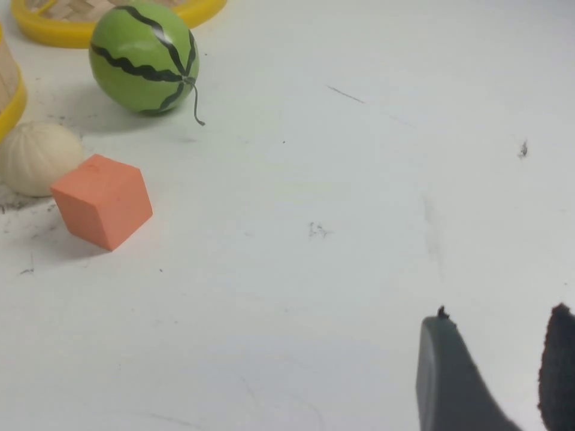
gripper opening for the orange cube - 0.05 m
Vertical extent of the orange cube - 0.04 m
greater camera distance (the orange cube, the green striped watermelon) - the green striped watermelon
